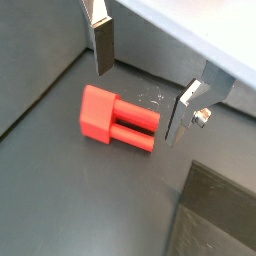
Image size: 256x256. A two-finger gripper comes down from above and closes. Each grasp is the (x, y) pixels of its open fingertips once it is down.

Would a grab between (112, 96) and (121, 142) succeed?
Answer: Yes

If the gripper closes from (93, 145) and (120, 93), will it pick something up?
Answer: Yes

